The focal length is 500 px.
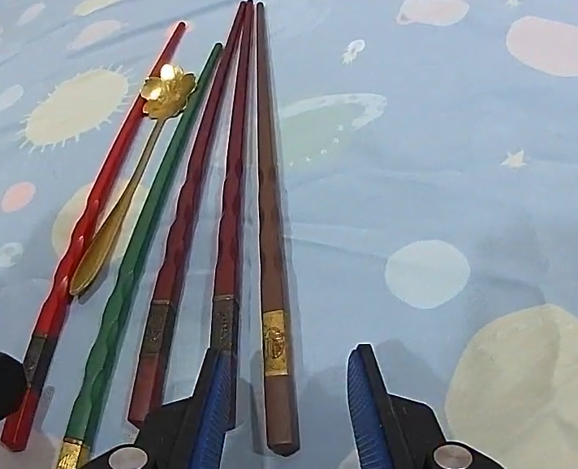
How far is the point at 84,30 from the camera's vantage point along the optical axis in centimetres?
30.9

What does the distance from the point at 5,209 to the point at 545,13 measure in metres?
0.29

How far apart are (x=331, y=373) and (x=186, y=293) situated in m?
0.06

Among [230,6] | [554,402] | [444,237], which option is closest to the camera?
[554,402]

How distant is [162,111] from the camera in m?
0.22

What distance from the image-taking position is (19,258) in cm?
18.5

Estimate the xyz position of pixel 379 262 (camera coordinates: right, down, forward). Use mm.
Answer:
(27, 8, 151)

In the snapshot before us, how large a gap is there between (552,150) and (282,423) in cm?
13.3

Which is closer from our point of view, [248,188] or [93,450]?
[93,450]

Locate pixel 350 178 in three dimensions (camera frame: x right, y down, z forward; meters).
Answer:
(0.021, -0.020, 0.175)

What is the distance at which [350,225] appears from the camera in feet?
0.53

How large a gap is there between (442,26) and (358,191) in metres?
0.12

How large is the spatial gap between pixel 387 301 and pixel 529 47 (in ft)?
0.49

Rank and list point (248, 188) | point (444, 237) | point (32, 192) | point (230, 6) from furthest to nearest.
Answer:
point (230, 6) > point (32, 192) > point (248, 188) > point (444, 237)

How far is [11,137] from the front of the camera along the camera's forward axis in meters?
0.24

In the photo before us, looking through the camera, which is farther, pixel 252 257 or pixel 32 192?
pixel 32 192

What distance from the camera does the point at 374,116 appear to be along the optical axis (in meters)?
0.19

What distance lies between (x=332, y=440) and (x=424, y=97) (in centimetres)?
13.8

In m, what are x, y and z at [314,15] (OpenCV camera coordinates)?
(0.014, -0.118, 0.254)

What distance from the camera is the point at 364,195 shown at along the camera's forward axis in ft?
0.55

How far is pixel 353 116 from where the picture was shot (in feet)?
0.64

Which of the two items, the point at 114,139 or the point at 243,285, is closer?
the point at 243,285

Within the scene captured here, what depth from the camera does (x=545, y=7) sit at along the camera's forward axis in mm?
225
